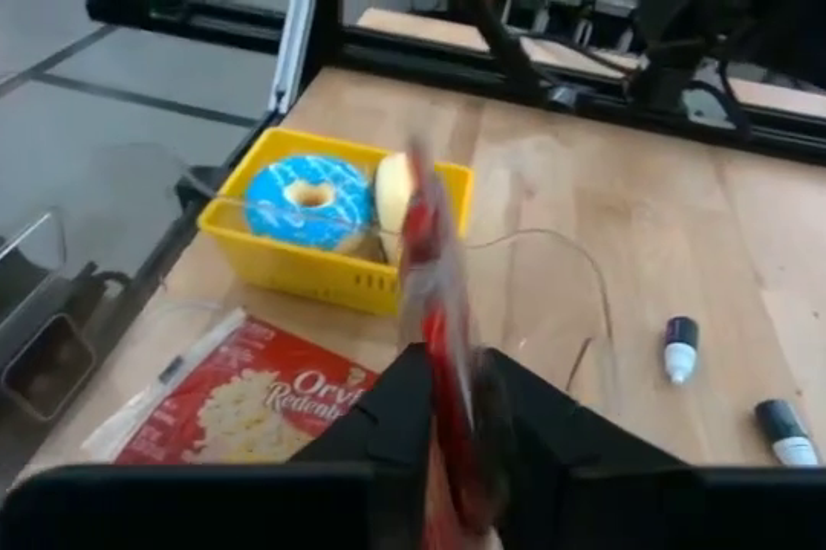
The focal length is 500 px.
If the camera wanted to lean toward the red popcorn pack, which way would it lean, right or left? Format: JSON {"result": "left"}
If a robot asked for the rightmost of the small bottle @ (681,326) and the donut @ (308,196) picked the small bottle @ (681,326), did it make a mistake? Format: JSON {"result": "no"}
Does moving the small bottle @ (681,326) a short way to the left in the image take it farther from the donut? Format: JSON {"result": "no"}
